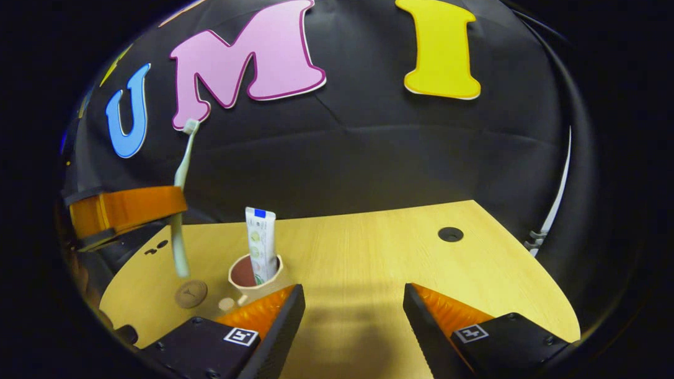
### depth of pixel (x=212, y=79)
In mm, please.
296 mm.

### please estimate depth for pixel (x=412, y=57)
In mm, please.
282 mm.

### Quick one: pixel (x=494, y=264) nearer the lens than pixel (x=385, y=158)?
Yes.

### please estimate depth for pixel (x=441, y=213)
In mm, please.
445 mm.

